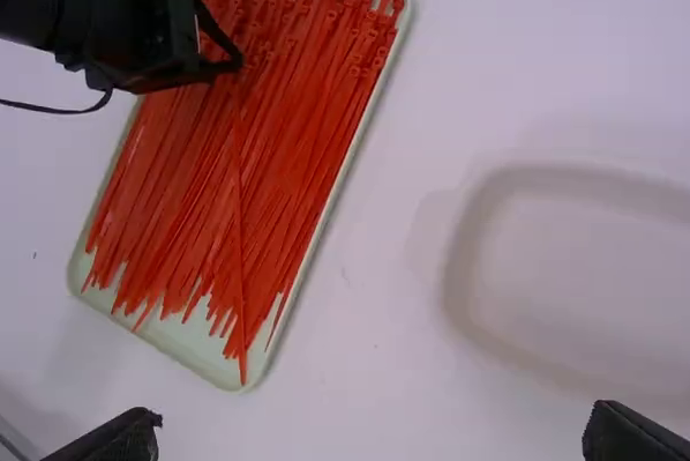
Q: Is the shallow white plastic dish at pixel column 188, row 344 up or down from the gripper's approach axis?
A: Down
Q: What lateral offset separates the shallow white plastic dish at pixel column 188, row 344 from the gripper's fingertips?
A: 6.5 inches to the left
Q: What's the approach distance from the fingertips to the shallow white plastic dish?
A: Approx. 10.4 inches
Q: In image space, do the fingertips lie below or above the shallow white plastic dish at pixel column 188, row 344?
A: Below
